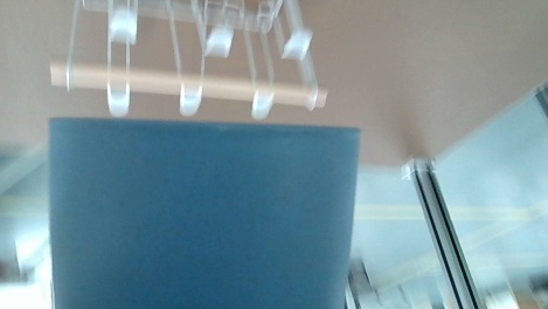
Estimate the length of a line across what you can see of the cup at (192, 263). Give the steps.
Actual span: about 6.2 cm
Opposite edges: (53, 263), (346, 263)
Span in pixels = 346 - 53 = 293 px
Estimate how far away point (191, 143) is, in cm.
8.3
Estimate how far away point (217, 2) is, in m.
0.545
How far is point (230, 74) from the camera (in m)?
0.674
